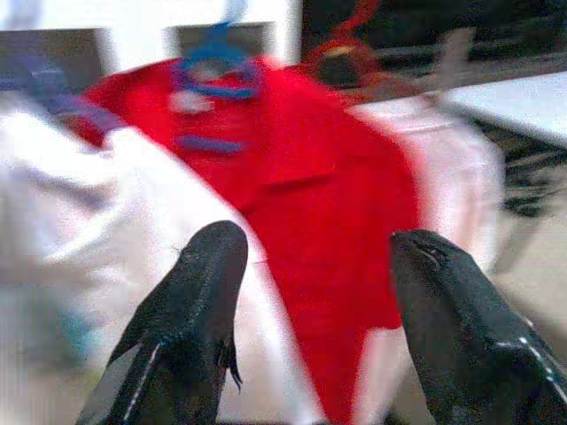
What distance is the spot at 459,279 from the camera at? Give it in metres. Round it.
0.07 metres.

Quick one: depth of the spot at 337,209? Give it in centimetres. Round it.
33 centimetres.

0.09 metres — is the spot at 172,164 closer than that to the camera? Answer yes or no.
No.

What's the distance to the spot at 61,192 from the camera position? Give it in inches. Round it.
10 inches.

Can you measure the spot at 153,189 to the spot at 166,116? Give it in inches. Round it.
5 inches.

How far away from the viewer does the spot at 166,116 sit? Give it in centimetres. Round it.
33 centimetres.

